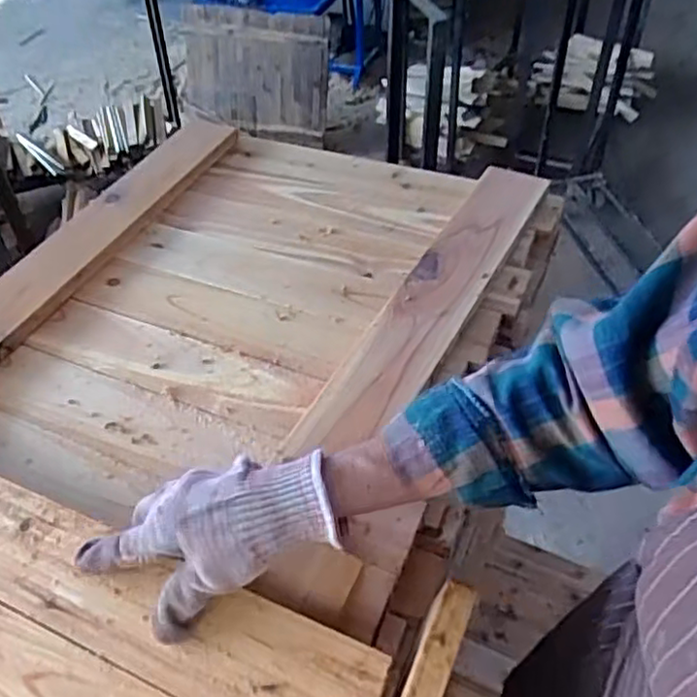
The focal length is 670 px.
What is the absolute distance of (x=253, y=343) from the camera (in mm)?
633

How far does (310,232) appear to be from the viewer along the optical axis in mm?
757

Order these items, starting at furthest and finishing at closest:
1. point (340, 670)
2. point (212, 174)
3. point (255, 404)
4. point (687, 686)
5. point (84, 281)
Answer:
point (212, 174)
point (84, 281)
point (255, 404)
point (340, 670)
point (687, 686)

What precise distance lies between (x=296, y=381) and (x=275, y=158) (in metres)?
0.39

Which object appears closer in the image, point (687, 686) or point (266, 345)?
point (687, 686)

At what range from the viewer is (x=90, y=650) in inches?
15.56

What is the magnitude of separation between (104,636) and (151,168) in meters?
0.62

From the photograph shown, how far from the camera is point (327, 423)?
1.771 feet

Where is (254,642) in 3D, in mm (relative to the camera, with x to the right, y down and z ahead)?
(-56, 174, 400)

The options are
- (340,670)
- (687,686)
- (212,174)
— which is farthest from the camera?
(212,174)

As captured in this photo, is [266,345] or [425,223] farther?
[425,223]

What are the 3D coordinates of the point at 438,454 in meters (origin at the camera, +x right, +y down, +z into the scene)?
(0.051, 0.061, 0.399)

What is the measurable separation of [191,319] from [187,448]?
15.8cm

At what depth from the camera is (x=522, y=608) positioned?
4.054 ft

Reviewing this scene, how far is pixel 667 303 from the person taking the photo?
0.33m

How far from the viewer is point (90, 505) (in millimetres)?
508

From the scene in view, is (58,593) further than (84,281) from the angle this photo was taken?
No

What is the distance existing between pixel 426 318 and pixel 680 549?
37.6cm

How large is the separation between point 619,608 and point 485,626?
2.645ft

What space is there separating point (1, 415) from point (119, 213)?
31.3cm

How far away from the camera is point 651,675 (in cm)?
28.9

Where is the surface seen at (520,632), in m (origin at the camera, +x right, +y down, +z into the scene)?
(0.294, 0.490, 1.213)
